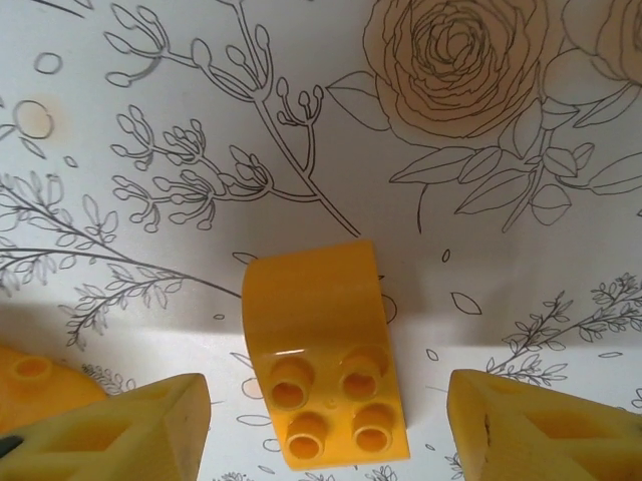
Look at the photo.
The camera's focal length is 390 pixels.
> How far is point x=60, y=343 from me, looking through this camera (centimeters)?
11.3
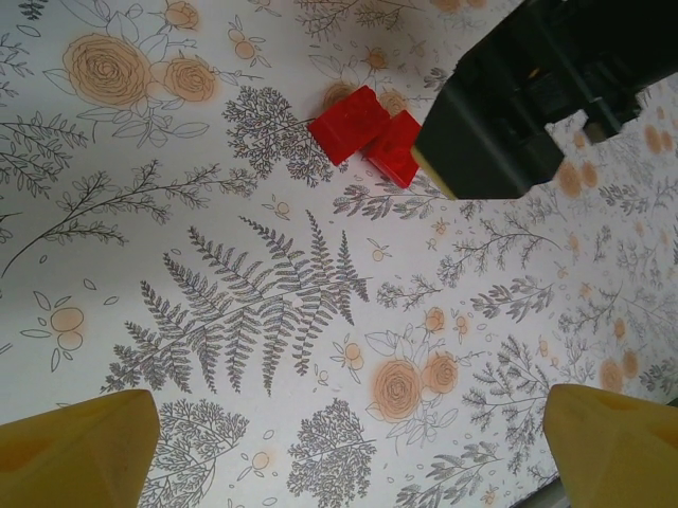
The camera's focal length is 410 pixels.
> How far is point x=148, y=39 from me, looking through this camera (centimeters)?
22.7
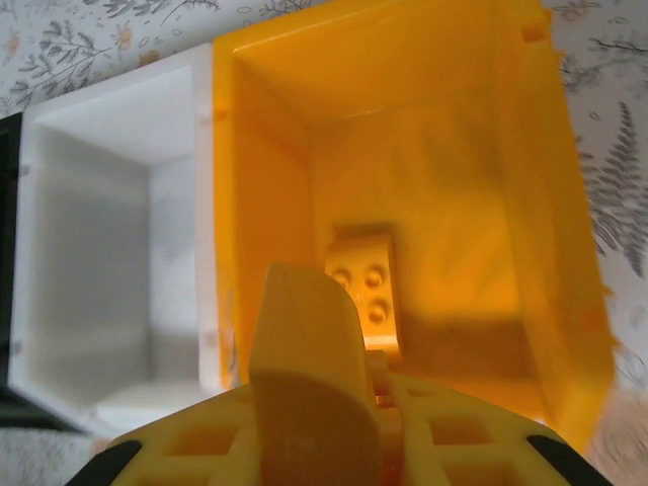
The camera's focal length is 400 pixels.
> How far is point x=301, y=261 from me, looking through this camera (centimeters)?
20.0
